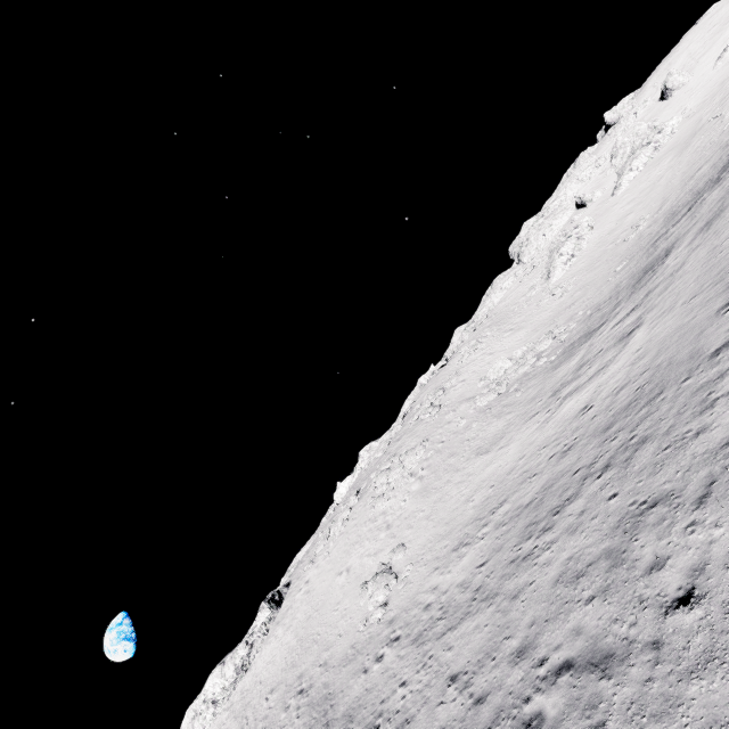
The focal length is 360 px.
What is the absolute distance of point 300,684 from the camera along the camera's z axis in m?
21.9

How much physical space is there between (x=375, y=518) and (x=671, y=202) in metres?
40.0

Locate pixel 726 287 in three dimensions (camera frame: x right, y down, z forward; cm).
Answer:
(1397, -297, 1408)

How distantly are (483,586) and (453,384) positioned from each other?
98.0 feet

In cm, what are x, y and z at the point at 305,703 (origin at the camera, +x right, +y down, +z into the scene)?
(-316, 1823, 1961)

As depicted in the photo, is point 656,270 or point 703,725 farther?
point 656,270

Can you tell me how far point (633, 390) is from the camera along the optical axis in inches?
573

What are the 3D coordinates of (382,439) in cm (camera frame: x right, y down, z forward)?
(254, 1073, 5244)

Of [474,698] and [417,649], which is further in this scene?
[417,649]

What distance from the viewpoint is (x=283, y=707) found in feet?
70.3

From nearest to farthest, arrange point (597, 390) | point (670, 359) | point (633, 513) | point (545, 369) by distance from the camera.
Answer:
point (633, 513) < point (670, 359) < point (597, 390) < point (545, 369)

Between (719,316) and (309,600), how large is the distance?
110ft

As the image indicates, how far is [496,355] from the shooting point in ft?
131

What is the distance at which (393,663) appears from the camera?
15672 mm

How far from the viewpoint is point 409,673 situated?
1395 centimetres

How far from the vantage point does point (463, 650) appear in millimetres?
12047

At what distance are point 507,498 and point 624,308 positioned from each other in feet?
49.4

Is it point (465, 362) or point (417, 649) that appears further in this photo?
point (465, 362)

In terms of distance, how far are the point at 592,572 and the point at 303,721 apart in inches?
704

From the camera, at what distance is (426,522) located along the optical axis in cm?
2419

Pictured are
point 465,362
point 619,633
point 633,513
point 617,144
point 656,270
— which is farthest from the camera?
point 617,144

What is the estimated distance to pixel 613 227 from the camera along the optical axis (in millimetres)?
42594

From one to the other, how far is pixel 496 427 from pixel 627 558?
18107 mm
